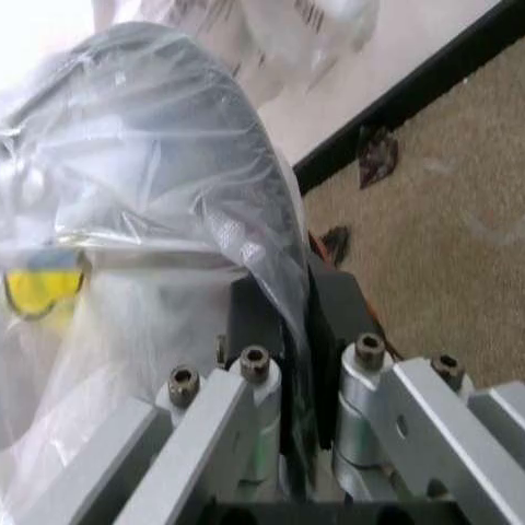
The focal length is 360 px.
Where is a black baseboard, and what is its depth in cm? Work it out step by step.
Position in the image: (473, 43)
Endpoints: (416, 69), (436, 97)
Apparent span = sqrt((436 - 416)**2 + (97 - 69)**2) = 34 px
Actual span ~ 4.4 cm
Depth = focal length * actual span / apparent span = 360 * 4.4 / 34 = 46.6 cm
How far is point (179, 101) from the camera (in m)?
0.137
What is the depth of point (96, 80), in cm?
14.8
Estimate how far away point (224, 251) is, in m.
0.120
